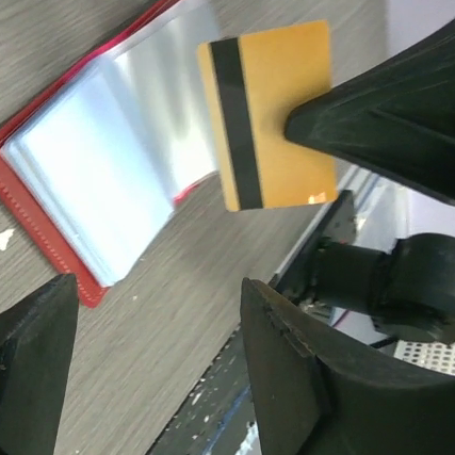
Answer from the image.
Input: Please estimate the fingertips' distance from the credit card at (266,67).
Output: Distance is 10.7 centimetres.
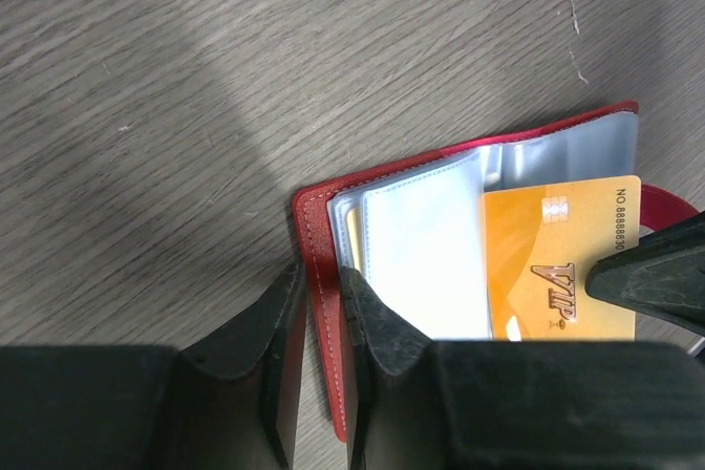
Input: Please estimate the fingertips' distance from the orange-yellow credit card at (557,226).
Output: Distance is 9.4 centimetres.
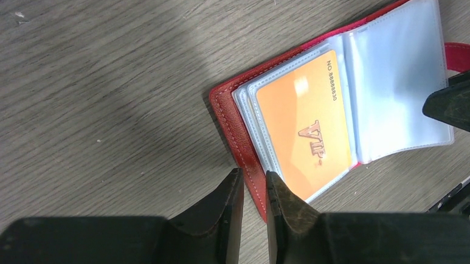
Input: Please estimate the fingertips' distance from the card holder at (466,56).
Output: Distance is 16.6 centimetres.
